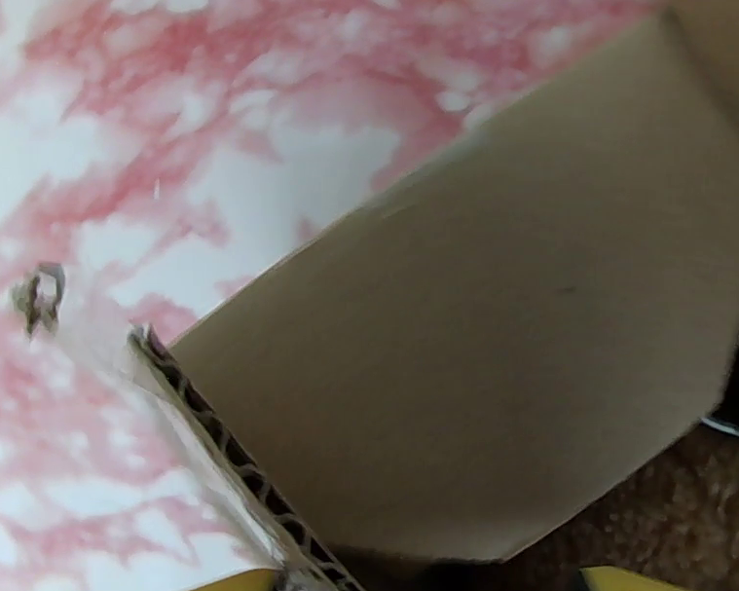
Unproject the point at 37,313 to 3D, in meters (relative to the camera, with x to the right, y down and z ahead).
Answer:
(-0.165, 0.010, 0.293)

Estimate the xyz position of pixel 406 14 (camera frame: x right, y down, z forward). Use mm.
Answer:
(15, -128, 281)

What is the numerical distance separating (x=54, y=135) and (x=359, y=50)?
0.518ft

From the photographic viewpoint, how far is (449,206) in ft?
0.371

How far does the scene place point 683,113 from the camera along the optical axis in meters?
0.104

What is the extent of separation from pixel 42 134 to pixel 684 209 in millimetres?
299

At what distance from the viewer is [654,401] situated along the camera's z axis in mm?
109

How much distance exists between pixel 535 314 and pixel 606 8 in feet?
0.759

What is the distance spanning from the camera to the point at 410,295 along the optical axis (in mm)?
112

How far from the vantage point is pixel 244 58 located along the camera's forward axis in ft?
0.940

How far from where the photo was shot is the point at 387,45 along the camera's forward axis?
282mm

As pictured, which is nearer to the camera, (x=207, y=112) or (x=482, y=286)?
(x=482, y=286)

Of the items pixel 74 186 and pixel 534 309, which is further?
pixel 74 186

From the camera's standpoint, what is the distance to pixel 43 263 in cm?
29.4

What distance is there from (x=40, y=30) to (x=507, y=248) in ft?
0.993

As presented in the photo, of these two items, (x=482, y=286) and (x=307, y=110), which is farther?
(x=307, y=110)

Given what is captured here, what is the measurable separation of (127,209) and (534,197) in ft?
0.756

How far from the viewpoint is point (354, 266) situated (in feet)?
0.375

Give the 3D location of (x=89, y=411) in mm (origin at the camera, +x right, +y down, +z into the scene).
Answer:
(-136, 56, 292)

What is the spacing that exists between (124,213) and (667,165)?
0.250 meters

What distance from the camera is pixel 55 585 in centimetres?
29.5
